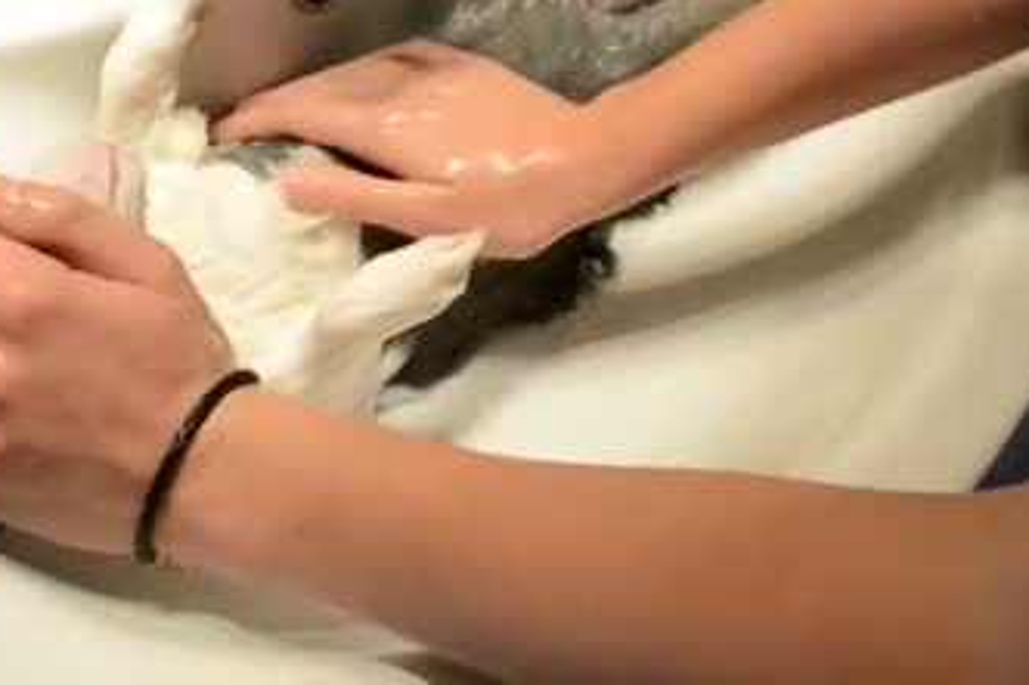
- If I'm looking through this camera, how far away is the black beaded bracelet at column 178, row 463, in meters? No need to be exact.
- About 0.85 m from the camera.
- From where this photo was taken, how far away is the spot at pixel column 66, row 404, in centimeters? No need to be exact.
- The spot at pixel column 66, row 404 sits about 84 cm away.
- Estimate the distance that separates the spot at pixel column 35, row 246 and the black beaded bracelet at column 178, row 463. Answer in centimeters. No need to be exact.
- About 8 cm, straight-line.
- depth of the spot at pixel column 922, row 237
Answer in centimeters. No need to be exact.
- It's about 102 cm away.
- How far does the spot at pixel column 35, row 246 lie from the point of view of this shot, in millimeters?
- The camera is 864 mm from the spot at pixel column 35, row 246.
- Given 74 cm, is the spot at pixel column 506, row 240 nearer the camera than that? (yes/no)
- No.
